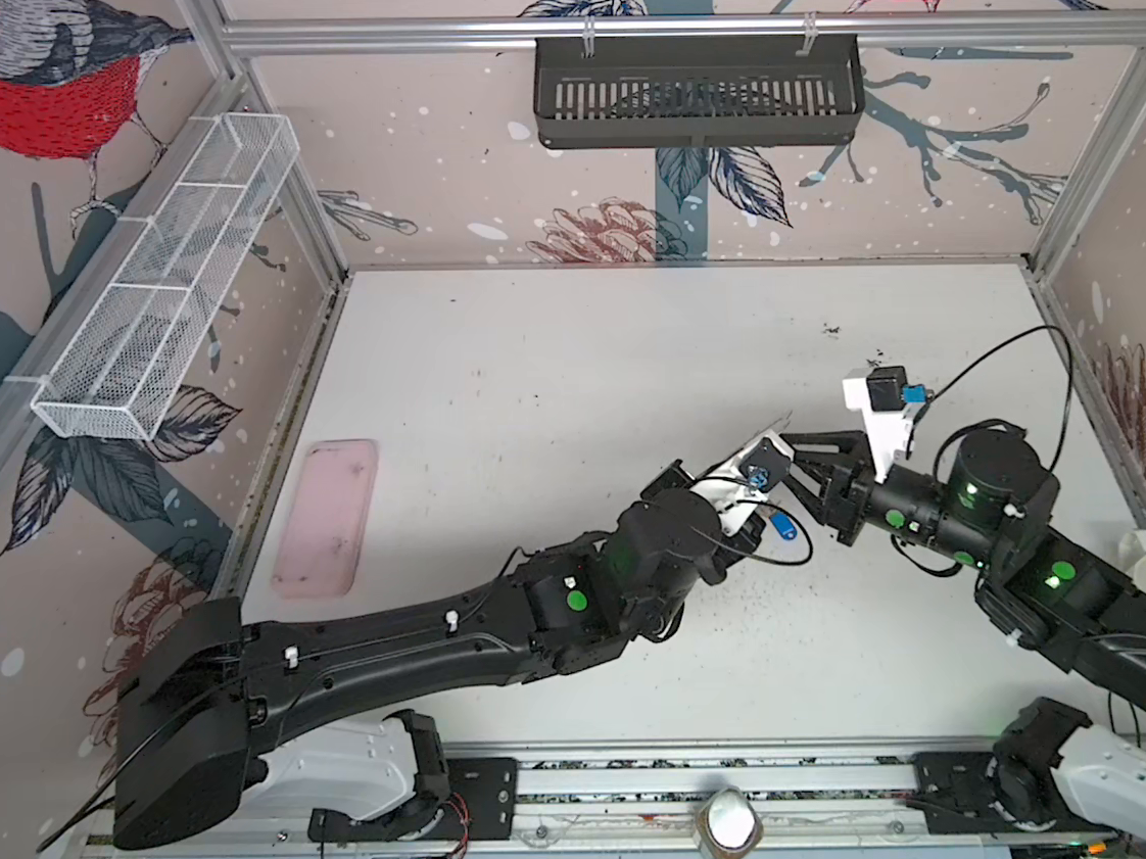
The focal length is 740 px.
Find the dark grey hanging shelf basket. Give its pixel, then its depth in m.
(590, 93), 0.973 m
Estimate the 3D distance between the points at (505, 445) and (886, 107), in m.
0.73
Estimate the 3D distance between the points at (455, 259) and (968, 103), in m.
0.86
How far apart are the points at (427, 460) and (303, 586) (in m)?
0.21
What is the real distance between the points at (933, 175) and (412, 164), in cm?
81.4
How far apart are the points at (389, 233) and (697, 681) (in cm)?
85.6
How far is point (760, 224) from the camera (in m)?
1.24
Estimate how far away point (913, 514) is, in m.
0.61
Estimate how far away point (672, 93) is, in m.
1.09
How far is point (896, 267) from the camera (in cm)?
127.8
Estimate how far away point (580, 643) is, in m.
0.54
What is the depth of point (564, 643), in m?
0.52
